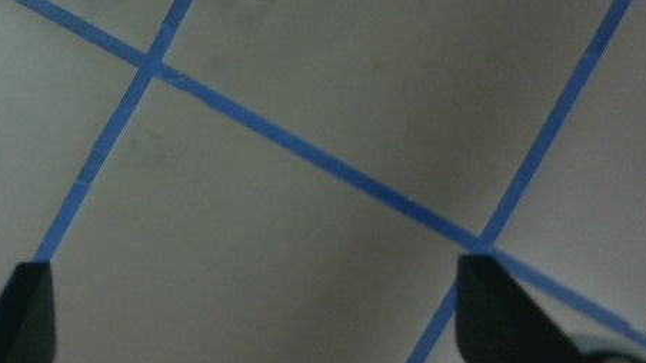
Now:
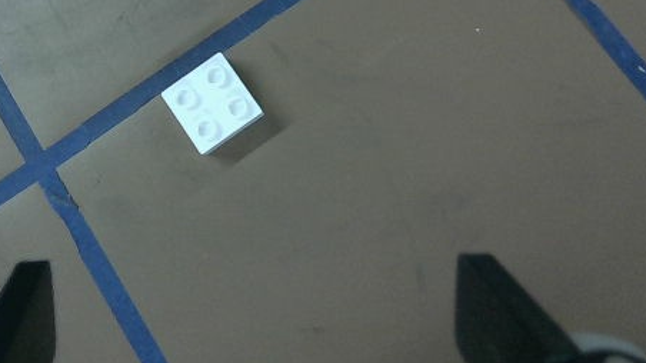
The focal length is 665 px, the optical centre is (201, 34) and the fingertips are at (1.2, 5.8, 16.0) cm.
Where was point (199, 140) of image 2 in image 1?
out of view
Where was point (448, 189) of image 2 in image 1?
out of view
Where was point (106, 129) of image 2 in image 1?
[181, 17]
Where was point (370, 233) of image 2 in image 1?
out of view
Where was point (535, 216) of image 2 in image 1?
out of view
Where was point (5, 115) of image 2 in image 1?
[105, 45]
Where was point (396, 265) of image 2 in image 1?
[405, 3]
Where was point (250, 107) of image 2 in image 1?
out of view
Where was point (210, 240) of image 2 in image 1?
[286, 50]
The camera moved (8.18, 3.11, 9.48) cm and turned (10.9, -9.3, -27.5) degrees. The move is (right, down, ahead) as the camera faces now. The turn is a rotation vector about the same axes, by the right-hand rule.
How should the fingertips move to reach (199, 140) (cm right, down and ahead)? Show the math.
Same point in image 1: out of view, so can't triangulate
Estimated depth ≈ 27.6 cm
Right of the camera = (x - centre x) · depth / focal length = (199 - 201) · 27.6 / 665 = -0.1 cm
Down from the camera = (y - centre y) · depth / focal length = (140 - 34) · 27.6 / 665 = 4.4 cm
Offset = (right, down, depth) - fingertips = (-0.1, 4.4, 27.6) - (1.2, 5.8, 16.0) = (-1.3, -1.4, 11.6) cm
Between the fingers? no
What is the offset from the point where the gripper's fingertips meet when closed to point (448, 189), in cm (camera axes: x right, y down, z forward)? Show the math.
Same point in image 1: out of view, so can't triangulate
Estimated depth ≈ 27.7 cm
Right of the camera = (x - centre x) · depth / focal length = (448 - 201) · 27.7 / 665 = 10.3 cm
Down from the camera = (y - centre y) · depth / focal length = (189 - 34) · 27.7 / 665 = 6.5 cm
Offset = (right, down, depth) - fingertips = (10.3, 6.5, 27.7) - (1.2, 5.8, 16.0) = (9.1, 0.7, 11.7) cm
Between the fingers? no
